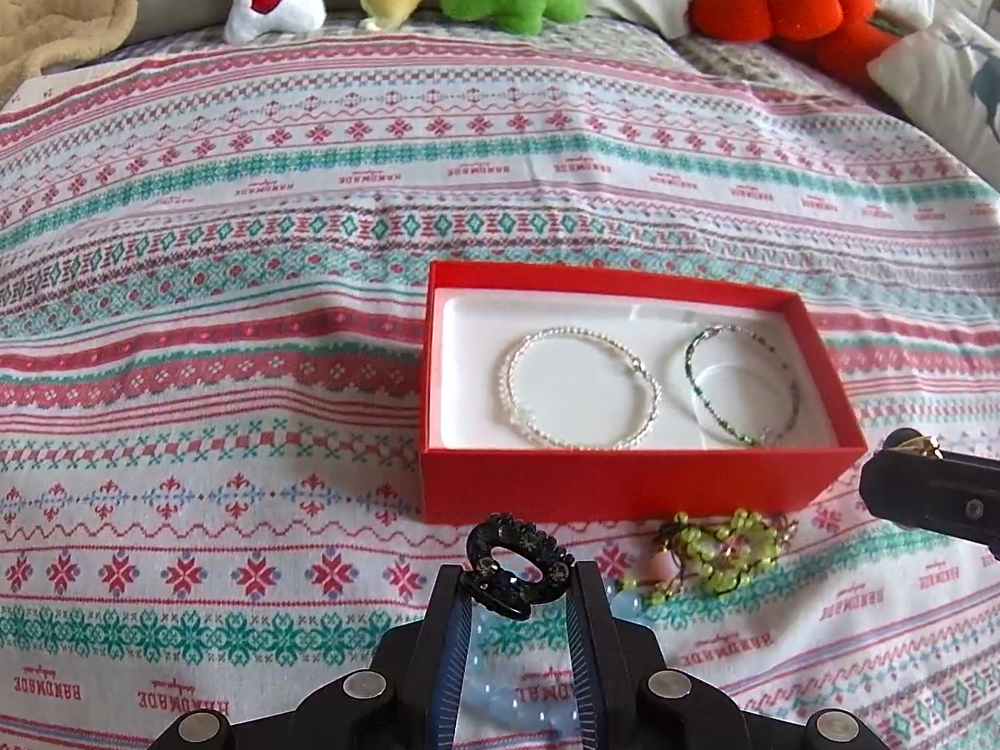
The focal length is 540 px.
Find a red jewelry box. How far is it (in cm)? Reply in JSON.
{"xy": [546, 485], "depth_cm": 19.4}
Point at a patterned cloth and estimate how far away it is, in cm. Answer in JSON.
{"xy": [180, 258], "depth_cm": 24.6}
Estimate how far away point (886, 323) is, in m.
0.318
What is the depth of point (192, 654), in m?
0.156
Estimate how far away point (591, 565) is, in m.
0.116
